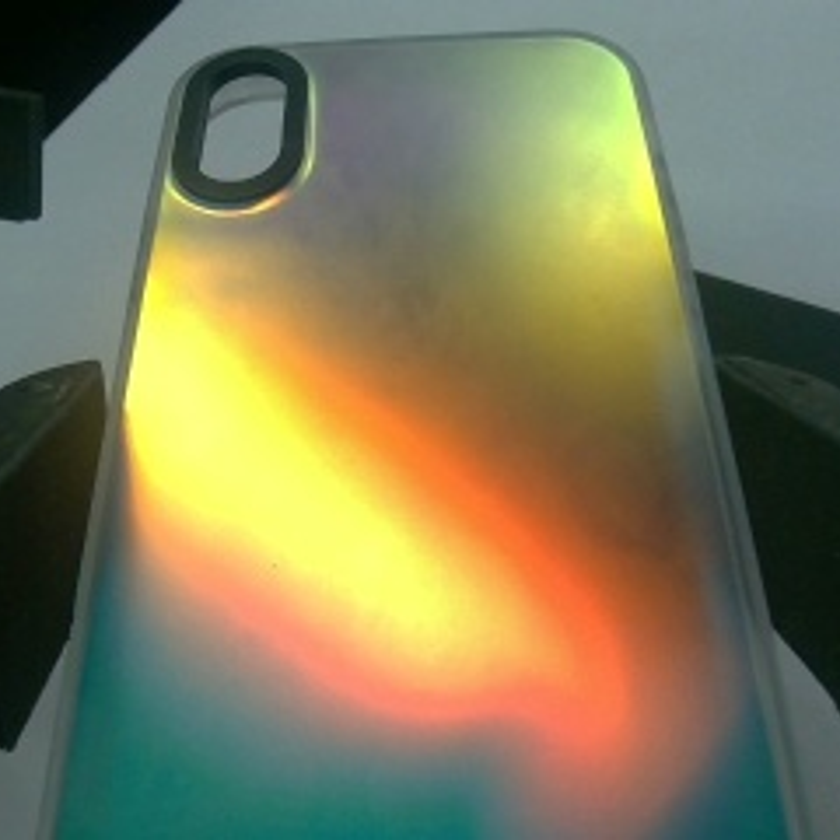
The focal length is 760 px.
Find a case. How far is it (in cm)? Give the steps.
Position in the image: (397, 456)
Endpoints: (110, 435), (726, 435)
Span in pixels = 726 - 110 = 616 px
Physical span ≈ 6.4 cm
Depth = focal length × physical span / span in pixels = 760 × 6.4 / 616 = 7.9 cm
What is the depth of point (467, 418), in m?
0.079
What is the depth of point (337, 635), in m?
0.071
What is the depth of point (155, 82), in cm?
41.4
